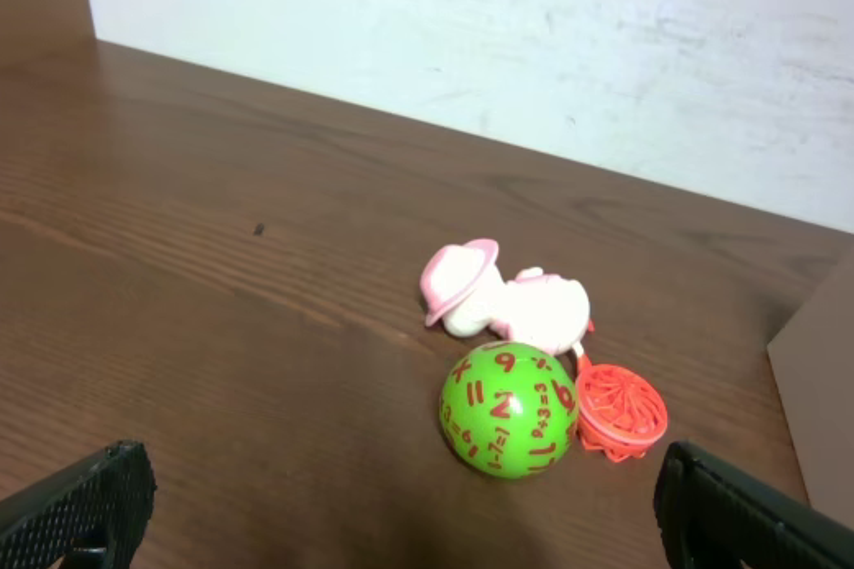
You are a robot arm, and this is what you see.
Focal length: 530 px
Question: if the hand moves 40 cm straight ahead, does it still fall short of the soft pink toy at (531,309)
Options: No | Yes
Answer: No

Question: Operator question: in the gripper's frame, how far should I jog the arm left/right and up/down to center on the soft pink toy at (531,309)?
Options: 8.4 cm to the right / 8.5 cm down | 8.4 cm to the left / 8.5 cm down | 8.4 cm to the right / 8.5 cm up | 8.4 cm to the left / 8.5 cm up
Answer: 8.4 cm to the right / 8.5 cm down

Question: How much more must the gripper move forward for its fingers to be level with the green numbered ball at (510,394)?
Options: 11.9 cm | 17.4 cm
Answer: 11.9 cm

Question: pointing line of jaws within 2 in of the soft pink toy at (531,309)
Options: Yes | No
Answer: No

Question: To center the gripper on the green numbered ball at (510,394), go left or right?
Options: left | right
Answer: right

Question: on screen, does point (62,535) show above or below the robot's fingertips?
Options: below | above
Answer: below

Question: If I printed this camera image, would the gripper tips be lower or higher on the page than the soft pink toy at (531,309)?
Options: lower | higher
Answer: lower

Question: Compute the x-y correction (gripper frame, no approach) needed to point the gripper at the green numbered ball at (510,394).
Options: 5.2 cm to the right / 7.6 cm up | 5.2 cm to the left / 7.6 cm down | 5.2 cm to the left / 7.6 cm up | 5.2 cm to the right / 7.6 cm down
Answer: 5.2 cm to the right / 7.6 cm down

